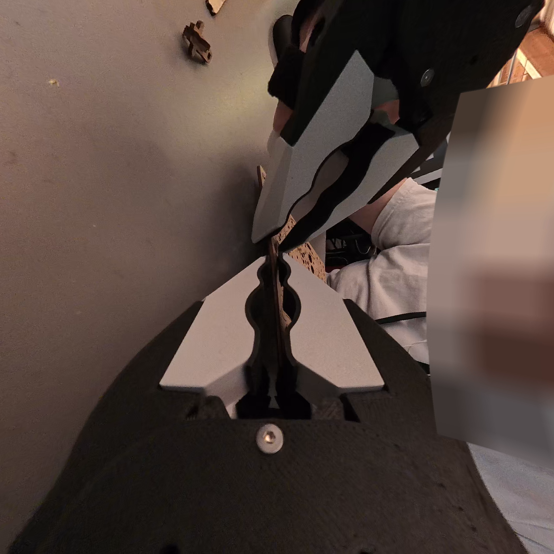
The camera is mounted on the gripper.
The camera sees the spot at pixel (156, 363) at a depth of 7.1cm.
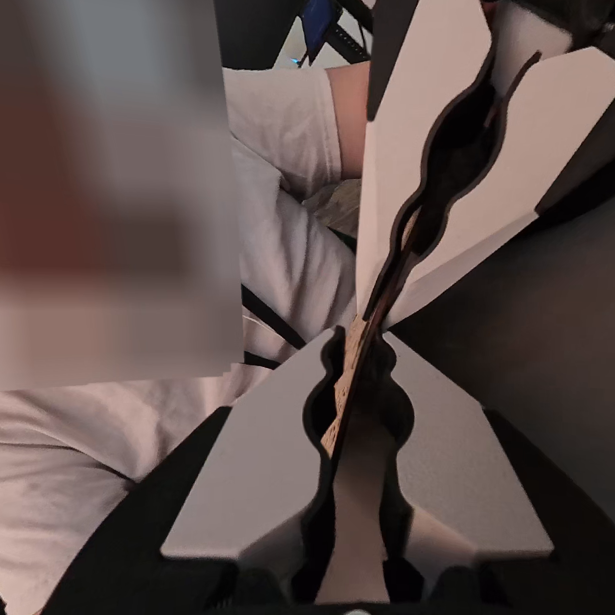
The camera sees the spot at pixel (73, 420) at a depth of 32.5cm.
